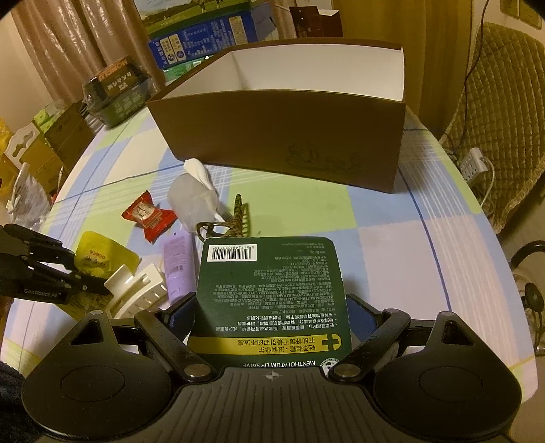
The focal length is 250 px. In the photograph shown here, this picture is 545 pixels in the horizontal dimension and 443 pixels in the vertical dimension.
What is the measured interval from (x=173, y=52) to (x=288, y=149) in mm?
477

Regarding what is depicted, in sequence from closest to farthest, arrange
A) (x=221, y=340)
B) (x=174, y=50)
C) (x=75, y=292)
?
(x=221, y=340) → (x=75, y=292) → (x=174, y=50)

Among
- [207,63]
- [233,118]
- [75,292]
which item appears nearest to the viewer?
[75,292]

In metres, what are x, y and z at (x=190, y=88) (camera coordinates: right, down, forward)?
(-0.136, -0.248, 0.367)

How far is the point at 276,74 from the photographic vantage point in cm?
43.7

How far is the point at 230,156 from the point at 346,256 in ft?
0.672

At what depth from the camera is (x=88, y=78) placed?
3.680ft

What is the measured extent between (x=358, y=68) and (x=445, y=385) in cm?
46.7

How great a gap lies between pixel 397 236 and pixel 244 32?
0.515 meters

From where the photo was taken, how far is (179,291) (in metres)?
0.218

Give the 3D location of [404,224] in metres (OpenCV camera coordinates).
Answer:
(0.141, -0.011, 0.243)

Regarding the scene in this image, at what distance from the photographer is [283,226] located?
274 mm

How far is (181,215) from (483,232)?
1.157 feet

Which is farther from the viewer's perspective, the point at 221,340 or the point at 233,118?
the point at 233,118

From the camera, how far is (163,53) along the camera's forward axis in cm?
47.6

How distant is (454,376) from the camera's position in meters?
0.045

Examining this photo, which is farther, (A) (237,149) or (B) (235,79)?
(B) (235,79)

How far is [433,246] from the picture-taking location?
0.723 feet

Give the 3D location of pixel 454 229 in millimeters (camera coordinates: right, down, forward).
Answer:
(199, -6, 224)

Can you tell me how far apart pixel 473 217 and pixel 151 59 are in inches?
65.63

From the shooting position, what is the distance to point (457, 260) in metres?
0.206

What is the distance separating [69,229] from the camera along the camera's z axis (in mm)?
370
